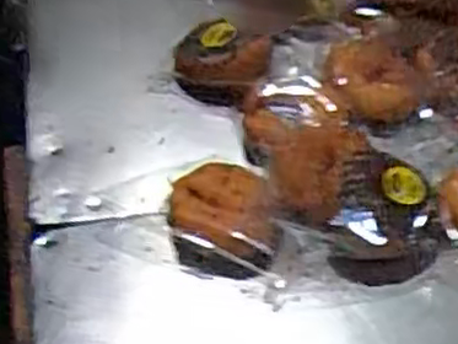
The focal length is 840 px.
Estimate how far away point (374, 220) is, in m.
0.677
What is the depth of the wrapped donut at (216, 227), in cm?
72.3
